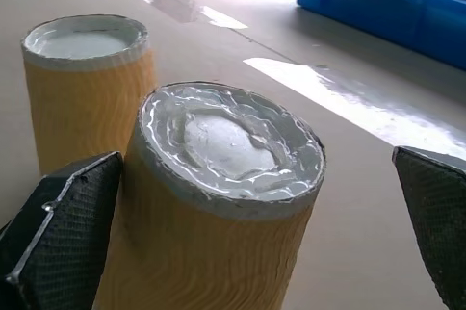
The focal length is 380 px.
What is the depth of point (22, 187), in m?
0.191
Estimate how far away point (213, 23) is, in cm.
41.7
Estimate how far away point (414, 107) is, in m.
0.281
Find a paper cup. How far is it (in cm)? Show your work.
Pixel: (89, 66)
Opposite edges: (30, 99), (155, 81)
Span in the image = √((155 − 30)² + (99 − 81)²) = 126 px
Physical span ≈ 5.0 cm
Depth = focal length × physical span / span in the image = 380 × 5.0 / 126 = 15.1 cm
